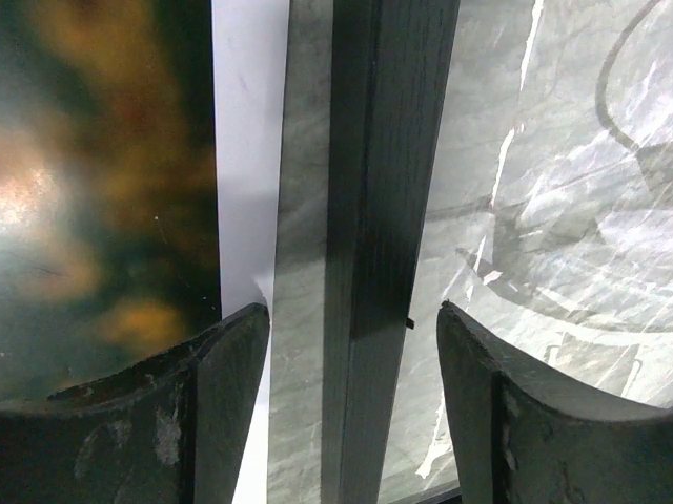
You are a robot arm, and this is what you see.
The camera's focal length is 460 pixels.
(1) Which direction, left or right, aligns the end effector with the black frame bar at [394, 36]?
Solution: Relative to the gripper, the black frame bar at [394, 36] is on the right.
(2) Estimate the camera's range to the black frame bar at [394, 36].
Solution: From the look of it, the black frame bar at [394, 36] is 9.2 cm from the camera.
